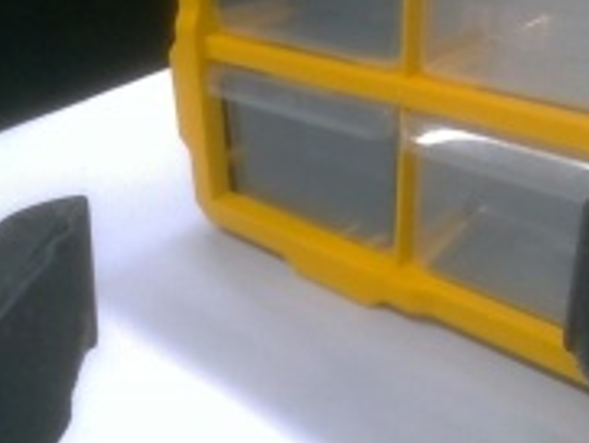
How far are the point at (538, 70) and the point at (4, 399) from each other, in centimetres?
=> 23.9
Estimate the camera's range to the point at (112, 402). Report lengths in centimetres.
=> 30.8
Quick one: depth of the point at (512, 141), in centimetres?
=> 27.3
